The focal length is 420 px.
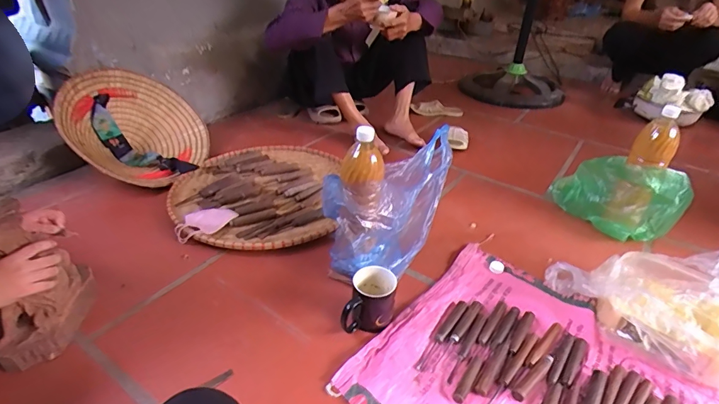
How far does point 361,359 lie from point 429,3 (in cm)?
119.7

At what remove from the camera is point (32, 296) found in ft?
2.174

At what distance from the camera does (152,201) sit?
3.628 ft

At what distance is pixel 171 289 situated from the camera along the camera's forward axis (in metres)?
0.856

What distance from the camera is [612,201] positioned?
1.054 meters

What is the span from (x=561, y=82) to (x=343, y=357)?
195.9 centimetres

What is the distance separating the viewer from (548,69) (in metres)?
2.131

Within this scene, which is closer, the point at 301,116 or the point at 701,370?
the point at 701,370

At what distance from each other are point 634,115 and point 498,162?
2.765ft

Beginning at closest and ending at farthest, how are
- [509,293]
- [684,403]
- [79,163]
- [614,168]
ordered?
[684,403] → [509,293] → [614,168] → [79,163]

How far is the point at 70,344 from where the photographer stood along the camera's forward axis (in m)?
0.731

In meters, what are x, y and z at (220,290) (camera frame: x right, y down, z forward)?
(-0.279, 0.177, 0.843)

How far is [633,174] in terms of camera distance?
39.67 inches

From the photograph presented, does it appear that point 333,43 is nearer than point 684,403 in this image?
No

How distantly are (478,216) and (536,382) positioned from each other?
48.3cm

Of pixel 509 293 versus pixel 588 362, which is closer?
pixel 588 362

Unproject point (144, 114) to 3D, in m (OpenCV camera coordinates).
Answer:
(-0.634, -0.257, 1.244)

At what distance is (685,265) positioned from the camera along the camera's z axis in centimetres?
83.3

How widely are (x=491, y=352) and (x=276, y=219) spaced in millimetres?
581

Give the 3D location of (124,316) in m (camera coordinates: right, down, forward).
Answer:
(-0.437, 0.213, 0.787)

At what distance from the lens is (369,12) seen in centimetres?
119.6

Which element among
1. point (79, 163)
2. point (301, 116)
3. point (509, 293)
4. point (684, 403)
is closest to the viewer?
point (684, 403)

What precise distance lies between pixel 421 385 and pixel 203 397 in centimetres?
35.5
